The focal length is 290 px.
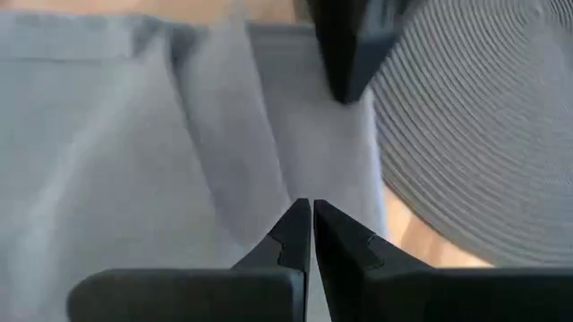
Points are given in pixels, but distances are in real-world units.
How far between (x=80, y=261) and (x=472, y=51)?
0.816 ft

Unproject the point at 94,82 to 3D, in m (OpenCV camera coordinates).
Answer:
(-0.086, -0.036, 0.127)

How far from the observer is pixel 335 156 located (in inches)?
5.99

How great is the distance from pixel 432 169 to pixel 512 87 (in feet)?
0.311

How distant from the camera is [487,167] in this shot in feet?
0.579

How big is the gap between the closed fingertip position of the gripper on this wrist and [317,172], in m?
0.042

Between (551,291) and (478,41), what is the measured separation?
0.696 feet

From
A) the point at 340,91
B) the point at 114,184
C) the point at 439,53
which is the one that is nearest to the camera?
the point at 114,184

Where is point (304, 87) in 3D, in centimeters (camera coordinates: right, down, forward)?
(0.9, -4.0, 15.3)

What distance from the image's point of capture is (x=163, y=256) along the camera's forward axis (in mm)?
125

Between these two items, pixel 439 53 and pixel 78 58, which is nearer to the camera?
pixel 78 58

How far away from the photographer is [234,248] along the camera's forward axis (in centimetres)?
13.3

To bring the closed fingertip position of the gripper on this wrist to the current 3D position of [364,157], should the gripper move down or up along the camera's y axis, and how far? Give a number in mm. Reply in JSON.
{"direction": "up", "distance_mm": 22}

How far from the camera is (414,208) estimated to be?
15.7 centimetres

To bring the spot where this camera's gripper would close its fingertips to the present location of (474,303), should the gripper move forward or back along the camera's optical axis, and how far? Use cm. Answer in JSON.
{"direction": "back", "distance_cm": 7.4}

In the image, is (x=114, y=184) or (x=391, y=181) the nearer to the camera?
(x=114, y=184)

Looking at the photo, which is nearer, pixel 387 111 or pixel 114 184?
pixel 114 184

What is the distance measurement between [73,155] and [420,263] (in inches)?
5.26

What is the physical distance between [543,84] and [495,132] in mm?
66

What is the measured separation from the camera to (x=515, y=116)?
7.54 inches

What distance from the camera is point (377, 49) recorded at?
0.129 meters

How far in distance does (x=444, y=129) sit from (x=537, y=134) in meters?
0.078

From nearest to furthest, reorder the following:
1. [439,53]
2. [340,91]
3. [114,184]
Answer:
[114,184] < [340,91] < [439,53]

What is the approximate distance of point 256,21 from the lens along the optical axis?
151 millimetres

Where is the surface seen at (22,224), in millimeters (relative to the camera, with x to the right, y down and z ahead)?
(-102, 23, 110)

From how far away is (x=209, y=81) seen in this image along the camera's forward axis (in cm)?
13.9

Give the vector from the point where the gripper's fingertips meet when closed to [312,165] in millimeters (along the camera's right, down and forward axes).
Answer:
(2, -18, 39)
